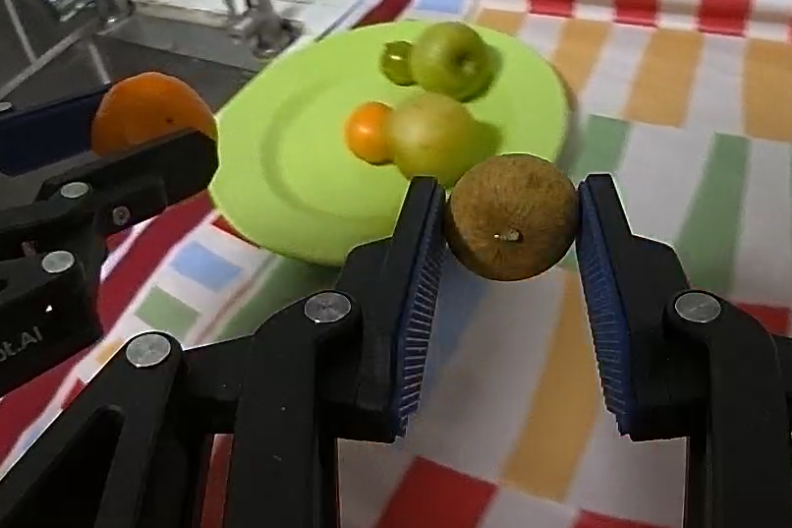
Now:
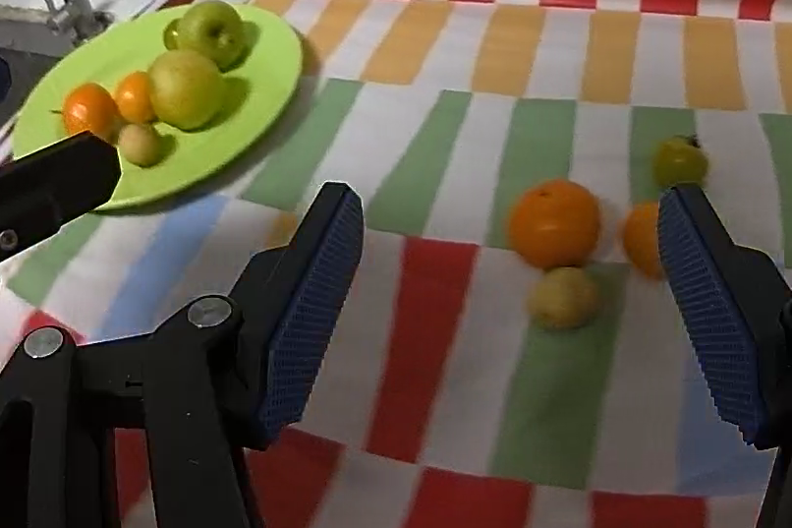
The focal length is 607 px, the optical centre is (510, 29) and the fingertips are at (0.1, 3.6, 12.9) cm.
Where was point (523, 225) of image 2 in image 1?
out of view
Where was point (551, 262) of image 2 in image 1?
out of view
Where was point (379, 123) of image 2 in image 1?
[658, 169]
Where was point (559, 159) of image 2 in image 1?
out of view
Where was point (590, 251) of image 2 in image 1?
out of view
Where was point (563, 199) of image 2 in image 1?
out of view
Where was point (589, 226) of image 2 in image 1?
out of view
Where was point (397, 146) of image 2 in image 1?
[683, 196]
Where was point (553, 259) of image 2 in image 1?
out of view
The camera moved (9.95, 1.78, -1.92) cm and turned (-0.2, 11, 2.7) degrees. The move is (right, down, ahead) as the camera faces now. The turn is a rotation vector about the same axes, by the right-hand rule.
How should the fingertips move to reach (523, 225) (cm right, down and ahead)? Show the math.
Same point in image 1: out of view, so can't triangulate
Estimated depth ~ 25.3 cm
Right of the camera ~ 0.6 cm
Down from the camera ~ 8.5 cm
Offset = (right, down, depth) - fingertips = (0.6, 8.5, 25.3) - (0.1, 3.6, 12.9) = (0.5, 4.9, 12.4) cm
Would closing now pinch that exact spot? no
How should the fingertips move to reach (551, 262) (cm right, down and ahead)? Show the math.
Same point in image 1: out of view, so can't triangulate
Estimated depth ~ 24.6 cm
Right of the camera ~ 1.8 cm
Down from the camera ~ 10.0 cm
Offset = (right, down, depth) - fingertips = (1.8, 10.0, 24.6) - (0.1, 3.6, 12.9) = (1.7, 6.4, 11.7) cm
Would closing now pinch that exact spot? no
